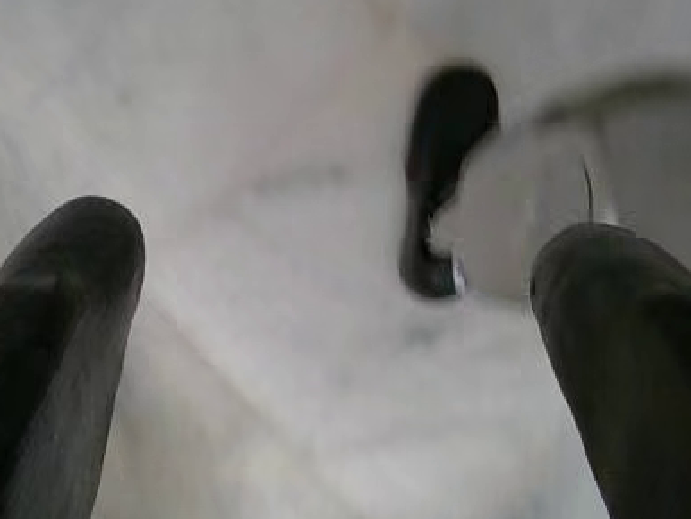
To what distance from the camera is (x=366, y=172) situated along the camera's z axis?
2.039 feet

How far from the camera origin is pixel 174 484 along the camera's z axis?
668 mm

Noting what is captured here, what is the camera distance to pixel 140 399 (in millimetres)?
651

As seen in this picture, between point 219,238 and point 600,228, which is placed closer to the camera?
point 600,228

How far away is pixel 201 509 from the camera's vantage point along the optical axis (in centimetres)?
67.3

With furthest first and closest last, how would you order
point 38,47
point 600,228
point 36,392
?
point 38,47 → point 600,228 → point 36,392

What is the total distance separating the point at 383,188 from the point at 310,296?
113mm

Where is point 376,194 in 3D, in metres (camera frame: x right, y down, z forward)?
(0.027, -0.056, 0.625)

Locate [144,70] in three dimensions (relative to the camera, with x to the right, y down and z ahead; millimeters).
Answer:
(-170, -159, 598)

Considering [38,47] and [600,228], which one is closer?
[600,228]

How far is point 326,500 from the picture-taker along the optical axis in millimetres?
678

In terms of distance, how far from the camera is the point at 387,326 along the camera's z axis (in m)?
0.65

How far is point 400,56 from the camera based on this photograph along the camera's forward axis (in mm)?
604

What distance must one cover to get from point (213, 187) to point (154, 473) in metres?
0.27

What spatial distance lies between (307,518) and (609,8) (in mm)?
518

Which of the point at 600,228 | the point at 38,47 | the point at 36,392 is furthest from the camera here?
the point at 38,47

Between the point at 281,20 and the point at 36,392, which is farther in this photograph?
the point at 281,20

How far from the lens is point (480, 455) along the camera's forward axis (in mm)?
677

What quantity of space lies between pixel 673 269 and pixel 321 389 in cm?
58.5

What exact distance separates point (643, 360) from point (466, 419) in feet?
2.01

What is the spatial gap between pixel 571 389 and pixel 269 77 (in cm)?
54.3

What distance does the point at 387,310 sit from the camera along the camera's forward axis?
0.65 m

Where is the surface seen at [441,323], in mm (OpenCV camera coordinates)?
(84, 55, 650)
